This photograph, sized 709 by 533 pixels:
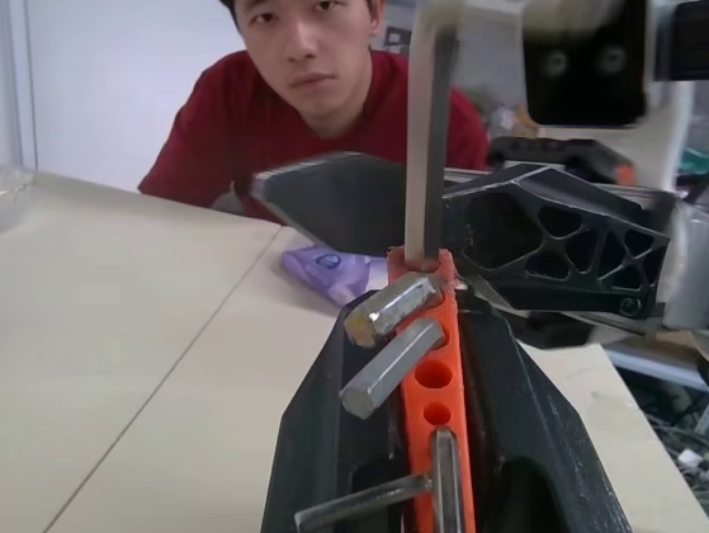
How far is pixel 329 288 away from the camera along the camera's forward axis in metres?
0.50

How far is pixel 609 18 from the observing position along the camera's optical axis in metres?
0.13

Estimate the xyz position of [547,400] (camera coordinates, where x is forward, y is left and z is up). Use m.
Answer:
(0.066, -0.026, -0.018)

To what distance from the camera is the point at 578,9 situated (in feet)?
0.45

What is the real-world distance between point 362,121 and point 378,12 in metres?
0.15

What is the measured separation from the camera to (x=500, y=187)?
11.7cm

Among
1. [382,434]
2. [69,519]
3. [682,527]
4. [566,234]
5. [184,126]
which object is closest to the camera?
[382,434]

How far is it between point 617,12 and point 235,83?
0.65m

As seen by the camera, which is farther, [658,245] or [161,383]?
[161,383]

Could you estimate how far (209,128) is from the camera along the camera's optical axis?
73.2 centimetres

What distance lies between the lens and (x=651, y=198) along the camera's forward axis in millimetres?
148

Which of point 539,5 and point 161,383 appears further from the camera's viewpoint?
point 161,383

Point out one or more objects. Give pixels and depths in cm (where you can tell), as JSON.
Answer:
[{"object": "loose hex key", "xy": [426, 126]}, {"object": "hex key holder", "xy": [429, 392], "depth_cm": 6.5}]

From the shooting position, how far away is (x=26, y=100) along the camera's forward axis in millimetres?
866

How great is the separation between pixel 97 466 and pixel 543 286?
274 millimetres

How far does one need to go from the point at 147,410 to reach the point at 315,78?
418 mm

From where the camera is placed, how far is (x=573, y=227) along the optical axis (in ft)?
0.41

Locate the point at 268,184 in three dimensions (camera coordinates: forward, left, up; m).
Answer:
(0.099, 0.017, 0.016)
